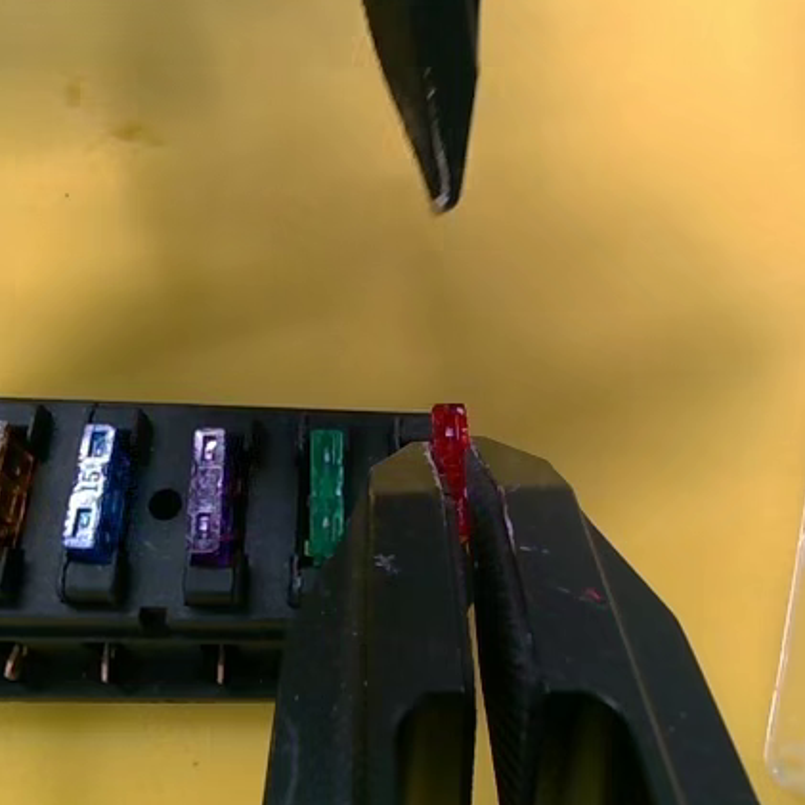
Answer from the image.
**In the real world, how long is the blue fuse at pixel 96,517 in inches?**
0.8 inches

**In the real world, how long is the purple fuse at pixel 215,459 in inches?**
0.8 inches

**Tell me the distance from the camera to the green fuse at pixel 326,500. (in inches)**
4.5 inches

